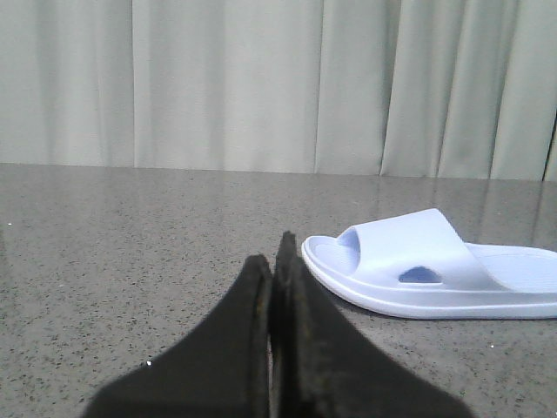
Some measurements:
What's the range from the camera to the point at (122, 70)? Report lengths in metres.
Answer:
about 0.710 metres
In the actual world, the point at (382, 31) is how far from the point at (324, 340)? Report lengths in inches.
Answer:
about 27.5 inches
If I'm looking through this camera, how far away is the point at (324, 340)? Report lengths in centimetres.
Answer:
about 7.7 centimetres
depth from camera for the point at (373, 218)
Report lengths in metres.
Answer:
about 0.545 metres
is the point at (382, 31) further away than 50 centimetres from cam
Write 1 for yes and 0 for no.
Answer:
1
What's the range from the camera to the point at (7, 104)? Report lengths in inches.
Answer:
about 28.5 inches
